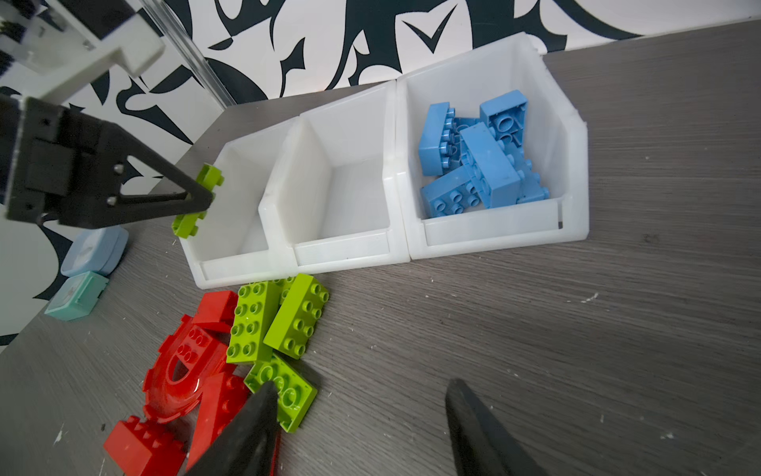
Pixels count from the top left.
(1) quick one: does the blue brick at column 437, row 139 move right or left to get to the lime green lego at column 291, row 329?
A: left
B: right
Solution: A
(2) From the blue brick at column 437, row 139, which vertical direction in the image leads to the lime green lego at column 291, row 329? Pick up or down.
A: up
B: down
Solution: B
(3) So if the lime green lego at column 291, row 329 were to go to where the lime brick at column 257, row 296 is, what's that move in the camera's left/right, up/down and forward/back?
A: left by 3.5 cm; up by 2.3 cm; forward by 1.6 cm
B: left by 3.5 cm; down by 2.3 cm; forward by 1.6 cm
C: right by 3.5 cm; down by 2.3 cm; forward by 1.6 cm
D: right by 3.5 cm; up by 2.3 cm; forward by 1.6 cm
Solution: A
